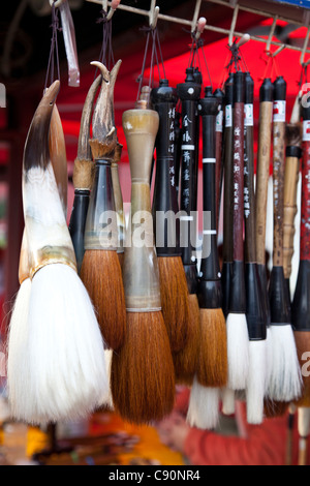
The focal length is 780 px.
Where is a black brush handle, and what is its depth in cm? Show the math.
Position in the image: (209, 205)
Opposite edges: (207, 87), (211, 306)
Size in the image = √((211 - 207)² + (306 - 87)²) = 219 px
Physical size ≈ 19.1 cm
Distance = focal length · physical size / size in the image = 780 · 19.1 / 219 = 68.0 cm
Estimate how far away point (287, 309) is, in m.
0.72
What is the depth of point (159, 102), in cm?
65.3
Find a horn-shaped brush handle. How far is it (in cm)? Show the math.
Position in the image: (142, 215)
Opposite edges: (140, 110), (142, 310)
Size in the image = √((142 - 140)² + (310 - 110)²) = 200 px
Physical size ≈ 16.3 cm
Distance = focal length · physical size / size in the image = 780 · 16.3 / 200 = 63.6 cm
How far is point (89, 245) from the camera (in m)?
0.61
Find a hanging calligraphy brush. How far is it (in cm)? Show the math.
Position in the image: (253, 277)
Opposite edges: (247, 72), (256, 423)
Size in the image = √((256 - 247)² + (423 - 72)²) = 351 px
Physical size ≈ 30.9 cm
Distance = focal length · physical size / size in the image = 780 · 30.9 / 351 = 68.7 cm
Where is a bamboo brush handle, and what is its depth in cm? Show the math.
Position in the image: (279, 165)
Opposite edges: (277, 265), (279, 77)
Size in the image = √((279 - 277)² + (265 - 77)²) = 188 px
Physical size ≈ 17.6 cm
Distance = focal length · physical size / size in the image = 780 · 17.6 / 188 = 73.0 cm
